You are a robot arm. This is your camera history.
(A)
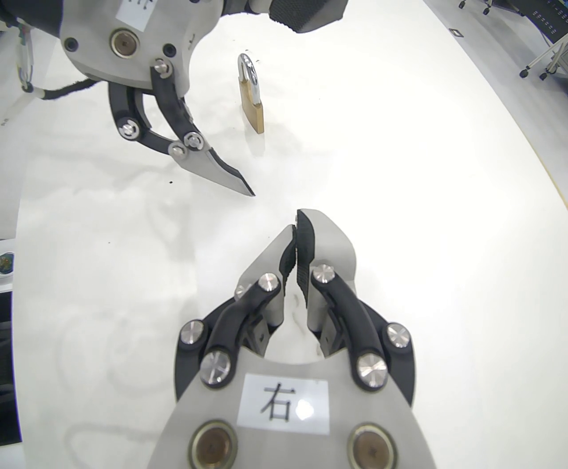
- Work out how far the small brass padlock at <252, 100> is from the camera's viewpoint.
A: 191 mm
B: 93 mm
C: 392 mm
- A: 191 mm
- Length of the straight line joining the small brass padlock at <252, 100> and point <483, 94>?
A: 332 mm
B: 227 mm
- A: 332 mm
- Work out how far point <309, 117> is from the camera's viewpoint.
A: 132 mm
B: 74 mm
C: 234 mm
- C: 234 mm
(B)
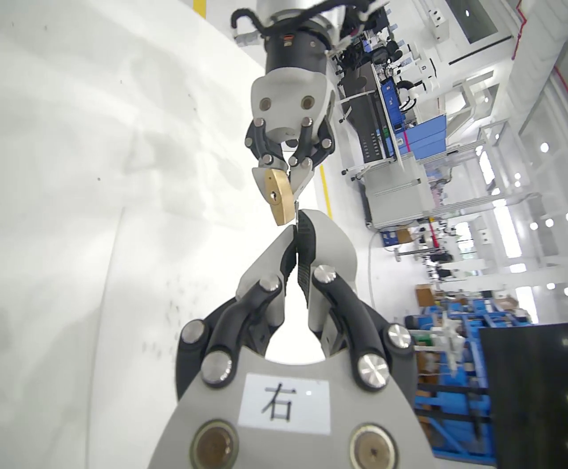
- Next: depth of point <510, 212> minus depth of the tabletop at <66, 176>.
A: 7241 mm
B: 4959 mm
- B: 4959 mm
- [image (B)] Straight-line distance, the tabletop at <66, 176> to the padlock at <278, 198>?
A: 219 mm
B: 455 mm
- A: 219 mm
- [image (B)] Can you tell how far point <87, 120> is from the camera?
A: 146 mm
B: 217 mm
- B: 217 mm
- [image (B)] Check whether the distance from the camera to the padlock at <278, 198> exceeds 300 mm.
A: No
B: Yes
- A: No
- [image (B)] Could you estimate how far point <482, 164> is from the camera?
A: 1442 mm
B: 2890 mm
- B: 2890 mm
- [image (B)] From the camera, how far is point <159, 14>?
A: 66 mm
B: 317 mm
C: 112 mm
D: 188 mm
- B: 317 mm
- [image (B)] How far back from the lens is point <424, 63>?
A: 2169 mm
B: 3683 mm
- B: 3683 mm
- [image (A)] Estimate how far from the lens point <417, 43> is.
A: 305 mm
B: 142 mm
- A: 305 mm
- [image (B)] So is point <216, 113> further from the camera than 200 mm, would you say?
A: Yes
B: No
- A: Yes
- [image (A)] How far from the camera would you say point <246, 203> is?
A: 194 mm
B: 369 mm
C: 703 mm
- A: 194 mm
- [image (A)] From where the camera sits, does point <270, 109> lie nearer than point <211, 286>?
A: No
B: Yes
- A: No
